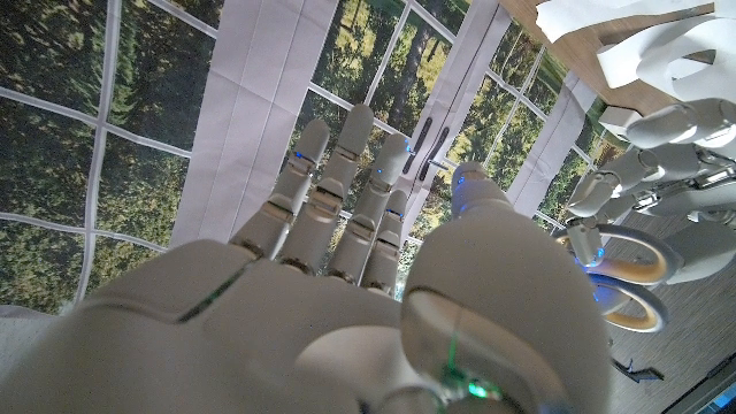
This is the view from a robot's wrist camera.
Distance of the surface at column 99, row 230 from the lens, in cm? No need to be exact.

around 48 centimetres

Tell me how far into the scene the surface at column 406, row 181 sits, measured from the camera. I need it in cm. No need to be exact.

around 60 centimetres

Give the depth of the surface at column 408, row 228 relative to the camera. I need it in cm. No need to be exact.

around 64 centimetres

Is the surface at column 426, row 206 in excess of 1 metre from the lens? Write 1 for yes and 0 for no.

0

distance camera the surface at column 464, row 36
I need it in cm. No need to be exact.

around 52 centimetres

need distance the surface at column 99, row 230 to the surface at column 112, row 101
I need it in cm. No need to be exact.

around 23 centimetres

